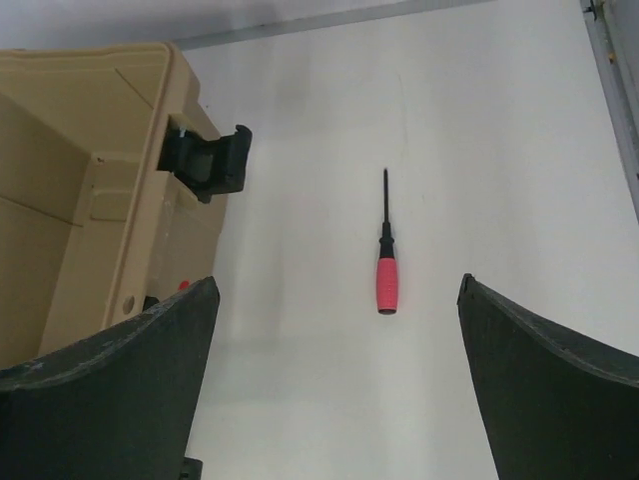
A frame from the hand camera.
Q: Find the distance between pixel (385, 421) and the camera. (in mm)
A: 409
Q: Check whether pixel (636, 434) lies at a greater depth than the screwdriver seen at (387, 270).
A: no
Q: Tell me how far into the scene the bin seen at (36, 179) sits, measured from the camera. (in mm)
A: 484
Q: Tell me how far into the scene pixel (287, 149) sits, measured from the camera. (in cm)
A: 51.7
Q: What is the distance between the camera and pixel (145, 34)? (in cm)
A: 59.8
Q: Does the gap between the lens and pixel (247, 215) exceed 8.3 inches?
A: yes
